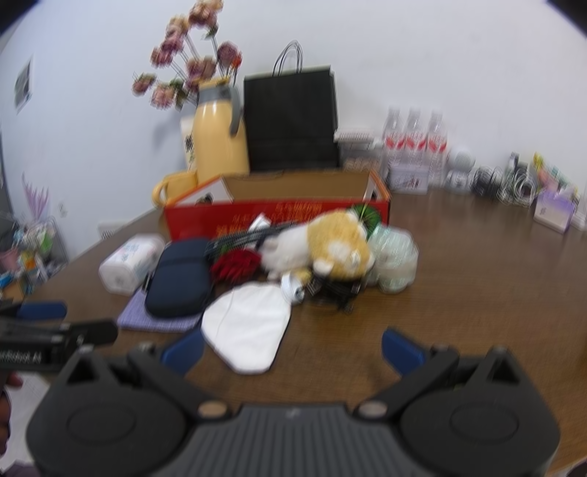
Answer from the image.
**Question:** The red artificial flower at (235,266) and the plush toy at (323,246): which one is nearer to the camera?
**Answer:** Depth-wise, of the red artificial flower at (235,266) and the plush toy at (323,246), the nearer is the plush toy.

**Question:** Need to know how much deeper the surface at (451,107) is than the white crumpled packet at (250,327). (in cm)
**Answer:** Depth-wise, the surface at (451,107) exceeds the white crumpled packet at (250,327) by 38.1 cm.

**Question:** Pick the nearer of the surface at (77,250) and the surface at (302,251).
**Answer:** The surface at (77,250) and the surface at (302,251) differ in depth, and the closer of them is the surface at (302,251).

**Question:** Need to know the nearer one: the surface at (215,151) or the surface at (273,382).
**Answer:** Depth-wise, of the surface at (215,151) and the surface at (273,382), the nearer is the surface at (273,382).

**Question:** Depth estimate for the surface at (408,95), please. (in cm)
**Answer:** From the viewpoint of this photo, the surface at (408,95) is 62.9 cm away.

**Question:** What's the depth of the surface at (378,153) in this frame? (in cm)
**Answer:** Along the camera's viewing axis, the surface at (378,153) is 62.9 cm out.

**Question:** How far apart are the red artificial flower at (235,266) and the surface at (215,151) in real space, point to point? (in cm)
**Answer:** A string stretched from the red artificial flower at (235,266) to the surface at (215,151) would measure 43.0 cm.

